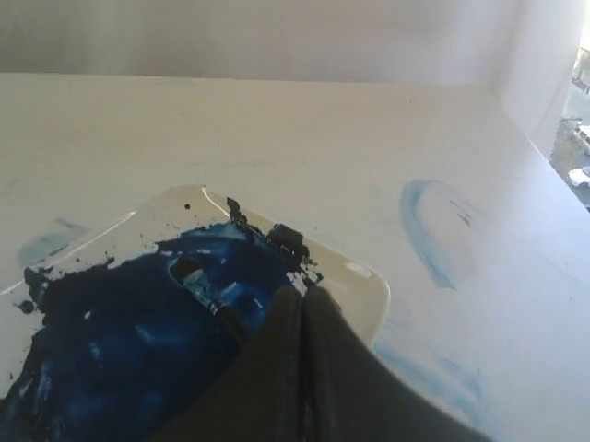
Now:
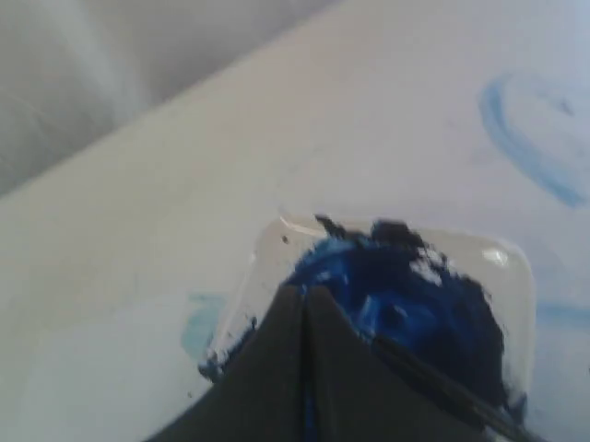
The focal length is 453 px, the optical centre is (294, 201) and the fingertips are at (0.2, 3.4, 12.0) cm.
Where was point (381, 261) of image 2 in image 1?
[262, 260]
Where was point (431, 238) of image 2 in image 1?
[317, 258]
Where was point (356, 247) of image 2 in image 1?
[248, 240]
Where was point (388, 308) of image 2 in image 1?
[247, 298]
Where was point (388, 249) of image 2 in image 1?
[274, 252]
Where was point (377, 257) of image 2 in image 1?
[261, 255]
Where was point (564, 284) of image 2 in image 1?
[409, 335]
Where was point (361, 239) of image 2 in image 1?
[255, 236]
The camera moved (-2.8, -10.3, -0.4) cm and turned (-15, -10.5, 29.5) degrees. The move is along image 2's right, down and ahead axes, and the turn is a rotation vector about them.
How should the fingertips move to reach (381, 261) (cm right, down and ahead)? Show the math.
Same point in image 1: (262, 260)
Lens distortion: small
Corrected for the turn = (262, 260) rotated by (15, 10.5, -29.5) degrees = (345, 133)
Disparity in y = 133 − 261 = -128 px
Pixels from centre = 133 − 201 = -68 px
Depth = (focal length × move down − pixels from centre × move ahead) / disparity = (453 × (-10.3) − (-68) × (-0.4)) / (-128) = (-4665.9 − 27.2) / (-128) = -4693.1 / (-128) = 36.7 cm
Right of the camera = (x − centre x) × depth / focal length = (381 − 294) × 36.7 / 453 = 7.0 cm
Down from the camera = (y − centre y) × depth / focal length = (261 − 201) × 36.7 / 453 = 4.9 cm
Offset = (right, down, depth) − fingertips = (7.0, 4.9, 36.7) − (0.2, 3.4, 12.0) = (6.8, 1.5, 24.7) cm
If I closed now, would that point be between the fingertips? no
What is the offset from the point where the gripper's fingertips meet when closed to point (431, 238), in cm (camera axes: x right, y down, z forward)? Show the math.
Same point in image 1: (317, 258)
Lens distortion: small
Corrected for the turn = (317, 258) rotated by (15, 10.5, -29.5) degrees = (395, 102)
Disparity in y = 102 − 238 = -136 px
Pixels from centre = 102 − 201 = -99 px
Depth = (focal length × move down − pixels from centre × move ahead) / disparity = (453 × (-10.3) − (-99) × (-0.4)) / (-136) = (-4665.9 − 39.6) / (-136) = -4705.5 / (-136) = 34.6 cm
Right of the camera = (x − centre x) × depth / focal length = (431 − 294) × 34.6 / 453 = 10.5 cm
Down from the camera = (y − centre y) × depth / focal length = (238 − 201) × 34.6 / 453 = 2.8 cm
Offset = (right, down, depth) − fingertips = (10.5, 2.8, 34.6) − (0.2, 3.4, 12.0) = (10.3, -0.6, 22.6) cm
If I closed now, would that point be between the fingertips? no
